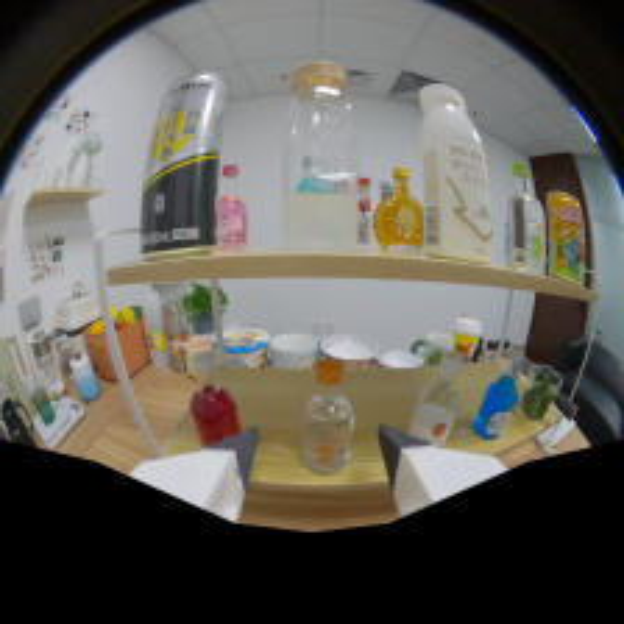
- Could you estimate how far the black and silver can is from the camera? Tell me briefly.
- Around 11.2 cm.
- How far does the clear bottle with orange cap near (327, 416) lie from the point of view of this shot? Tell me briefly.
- Maybe 15.3 cm.
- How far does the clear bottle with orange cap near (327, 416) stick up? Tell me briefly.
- Its top is 9.8 cm up.
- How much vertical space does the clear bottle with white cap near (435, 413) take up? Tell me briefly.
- It's 9.7 cm tall.
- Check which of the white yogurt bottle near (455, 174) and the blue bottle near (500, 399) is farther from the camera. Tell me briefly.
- The blue bottle is the more distant one.
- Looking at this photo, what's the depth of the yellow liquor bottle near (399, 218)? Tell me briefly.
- Close to 22.5 cm.
